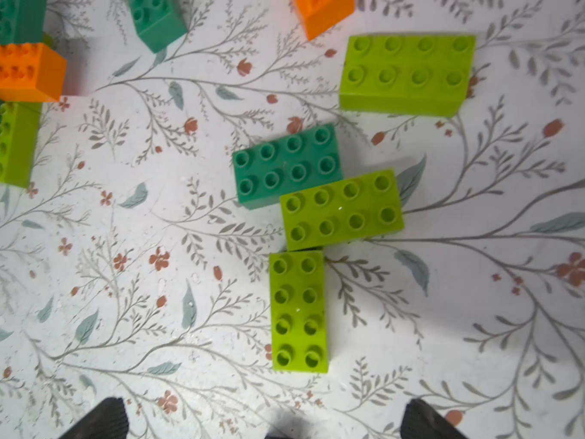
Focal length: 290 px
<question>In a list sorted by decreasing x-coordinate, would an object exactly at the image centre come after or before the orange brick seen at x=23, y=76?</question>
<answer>before</answer>
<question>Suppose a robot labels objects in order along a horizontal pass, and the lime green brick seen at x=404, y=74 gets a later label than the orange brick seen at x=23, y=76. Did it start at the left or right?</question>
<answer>left</answer>
